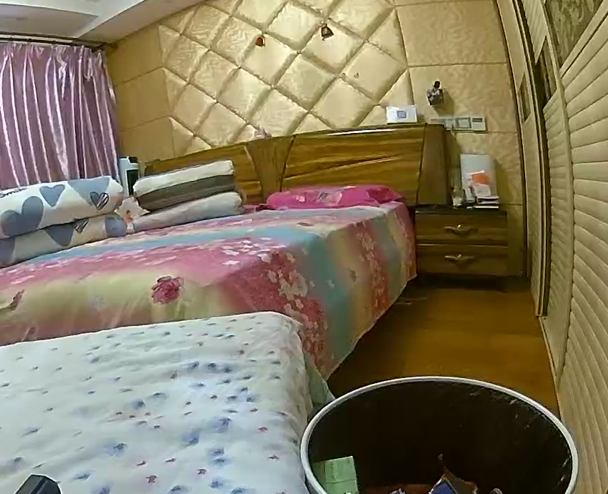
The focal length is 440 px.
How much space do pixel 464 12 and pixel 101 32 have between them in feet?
8.746

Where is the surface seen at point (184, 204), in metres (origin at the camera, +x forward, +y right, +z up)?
(2.165, -0.586, 0.224)

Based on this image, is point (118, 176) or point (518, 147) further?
point (118, 176)

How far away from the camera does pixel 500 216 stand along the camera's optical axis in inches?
87.01

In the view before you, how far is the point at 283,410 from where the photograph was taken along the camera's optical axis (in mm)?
303

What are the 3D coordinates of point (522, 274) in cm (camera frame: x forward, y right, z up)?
(235.4, 127.1, -9.1)

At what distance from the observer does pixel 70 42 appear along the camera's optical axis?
9.744 feet

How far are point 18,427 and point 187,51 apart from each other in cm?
335.1

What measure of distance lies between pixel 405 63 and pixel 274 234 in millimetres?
1899

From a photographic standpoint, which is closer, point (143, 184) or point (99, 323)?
point (99, 323)

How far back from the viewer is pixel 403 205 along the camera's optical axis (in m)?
2.433

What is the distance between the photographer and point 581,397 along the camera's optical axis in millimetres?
863

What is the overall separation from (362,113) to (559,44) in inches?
71.82

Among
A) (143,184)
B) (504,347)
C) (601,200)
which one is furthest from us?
(143,184)

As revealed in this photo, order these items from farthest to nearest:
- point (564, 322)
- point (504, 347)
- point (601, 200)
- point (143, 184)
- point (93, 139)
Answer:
1. point (93, 139)
2. point (143, 184)
3. point (504, 347)
4. point (564, 322)
5. point (601, 200)

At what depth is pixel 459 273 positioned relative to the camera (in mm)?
2273

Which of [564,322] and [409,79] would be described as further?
[409,79]

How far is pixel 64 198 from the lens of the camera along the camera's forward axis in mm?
1755

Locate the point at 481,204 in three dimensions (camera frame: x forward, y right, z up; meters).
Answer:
(2.322, 0.984, 0.273)

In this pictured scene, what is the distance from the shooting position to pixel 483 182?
2.331 m

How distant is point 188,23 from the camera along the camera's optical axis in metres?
3.059

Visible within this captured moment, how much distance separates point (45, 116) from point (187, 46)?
3.863ft

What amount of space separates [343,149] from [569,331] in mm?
1816
